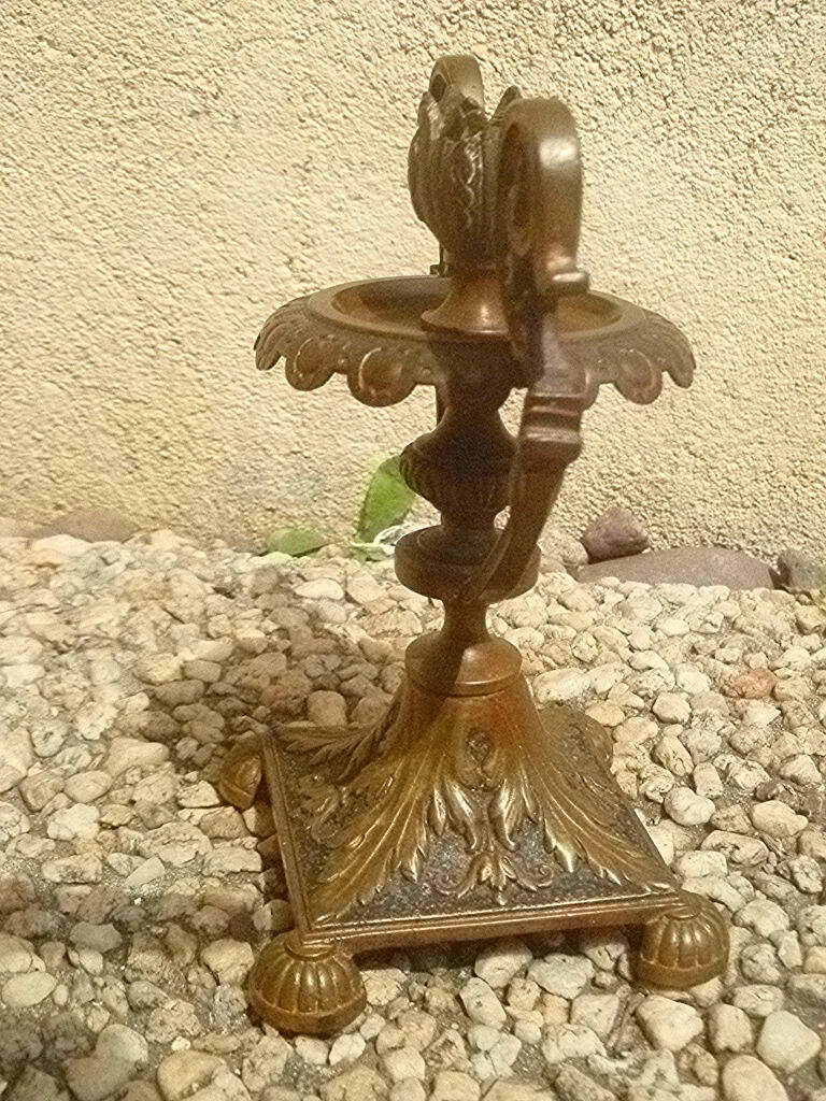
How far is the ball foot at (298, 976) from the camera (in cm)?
33.7
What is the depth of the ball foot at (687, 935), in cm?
35.4
